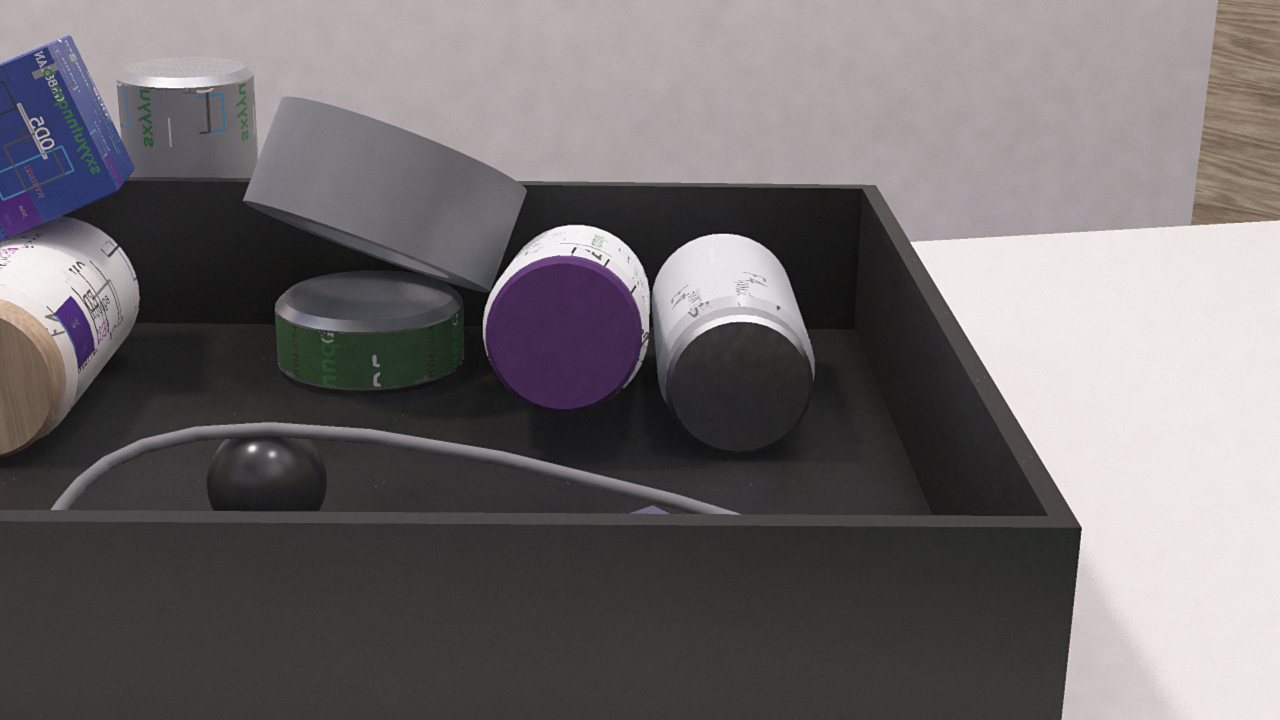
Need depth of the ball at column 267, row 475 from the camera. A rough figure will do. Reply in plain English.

The ball at column 267, row 475 has a depth from the camera of 63 centimeters.

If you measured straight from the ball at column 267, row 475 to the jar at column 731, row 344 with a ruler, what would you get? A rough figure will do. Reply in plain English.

The distance from the ball at column 267, row 475 to the jar at column 731, row 344 is 19 centimeters.

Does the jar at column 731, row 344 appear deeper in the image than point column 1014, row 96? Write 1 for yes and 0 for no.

0

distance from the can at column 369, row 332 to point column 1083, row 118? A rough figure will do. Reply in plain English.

The 3D distance between the can at column 369, row 332 and point column 1083, row 118 comes to 84 centimeters.

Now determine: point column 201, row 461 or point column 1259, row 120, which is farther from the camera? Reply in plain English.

Of the two, point column 201, row 461 and point column 1259, row 120, the farther is point column 1259, row 120.

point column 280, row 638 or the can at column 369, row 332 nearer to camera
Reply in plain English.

The nearer to the camera, of point column 280, row 638 and the can at column 369, row 332, is point column 280, row 638.

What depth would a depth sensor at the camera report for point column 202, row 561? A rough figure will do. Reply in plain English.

The distance from the camera to point column 202, row 561 is 50 centimeters.

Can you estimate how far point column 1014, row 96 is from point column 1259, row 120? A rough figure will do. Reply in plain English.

As the crow flies, point column 1259, row 120 to point column 1014, row 96 is 153 centimeters.

